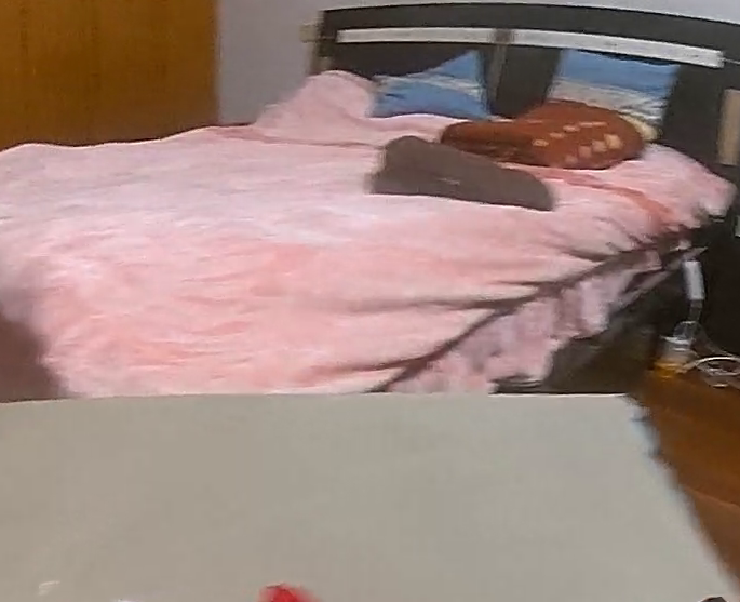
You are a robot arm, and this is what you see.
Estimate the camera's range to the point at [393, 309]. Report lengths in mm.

800 millimeters

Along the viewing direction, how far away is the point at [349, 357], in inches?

28.5 inches

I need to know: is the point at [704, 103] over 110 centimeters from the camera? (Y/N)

Y

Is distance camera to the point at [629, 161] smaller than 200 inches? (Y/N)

Y

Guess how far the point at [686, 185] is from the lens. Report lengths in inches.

66.1 inches

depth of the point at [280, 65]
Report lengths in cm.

321.4 centimeters

